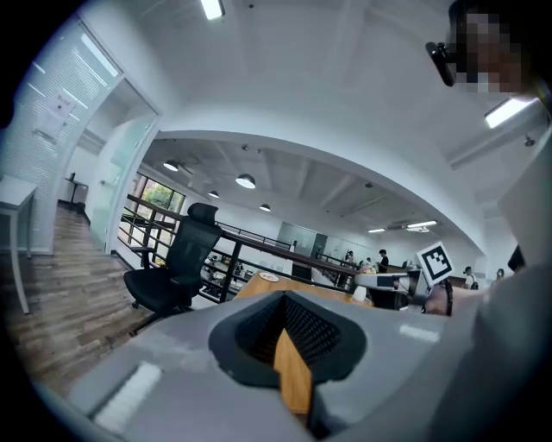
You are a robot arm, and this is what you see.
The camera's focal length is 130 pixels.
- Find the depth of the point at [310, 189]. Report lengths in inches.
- 212.2 in
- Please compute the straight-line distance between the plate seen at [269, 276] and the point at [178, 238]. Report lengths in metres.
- 0.926 m
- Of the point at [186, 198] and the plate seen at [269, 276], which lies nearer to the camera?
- the plate seen at [269, 276]
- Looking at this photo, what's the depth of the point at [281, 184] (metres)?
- 5.696 m
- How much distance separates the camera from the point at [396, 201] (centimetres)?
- 341.2 cm
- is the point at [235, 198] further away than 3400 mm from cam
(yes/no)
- yes
